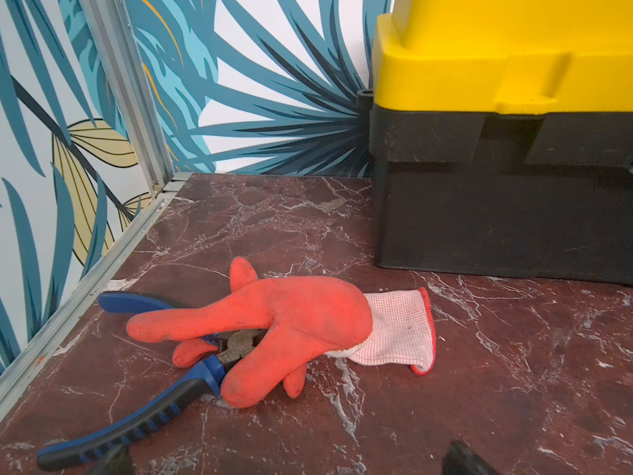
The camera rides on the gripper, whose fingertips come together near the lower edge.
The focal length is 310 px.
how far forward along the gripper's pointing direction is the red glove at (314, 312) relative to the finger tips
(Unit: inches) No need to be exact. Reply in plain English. 5 in in the pointing direction.
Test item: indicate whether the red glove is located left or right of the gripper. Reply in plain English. Right!
